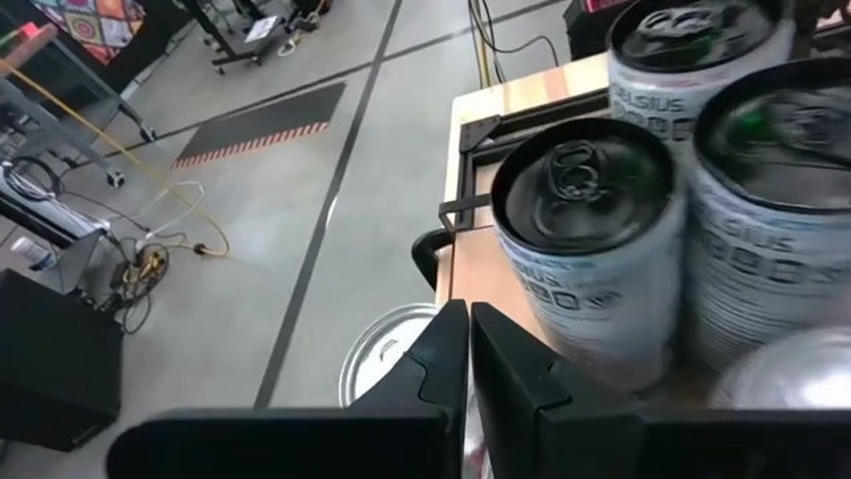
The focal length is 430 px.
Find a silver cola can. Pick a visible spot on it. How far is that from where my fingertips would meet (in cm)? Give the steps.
Where the fingertips would meet: pixel (469, 318), depth ≈ 11.0 cm
Silver cola can: pixel (587, 190), depth ≈ 12.4 cm
Ahead = object depth - fingertip depth = 12.4 - 11.0 = 1.4 cm
Right of the fingertips ≈ 3.5 cm
Down from the fingertips ≈ -3.4 cm
Total distance = sqrt(ahead^2 + right^2 + down^2) = sqrt(1.4^2 + 3.5^2 + (-3.4)^2) = 5.1 cm
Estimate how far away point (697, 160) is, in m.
0.12
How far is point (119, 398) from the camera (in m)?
1.88
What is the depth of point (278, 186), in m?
2.38
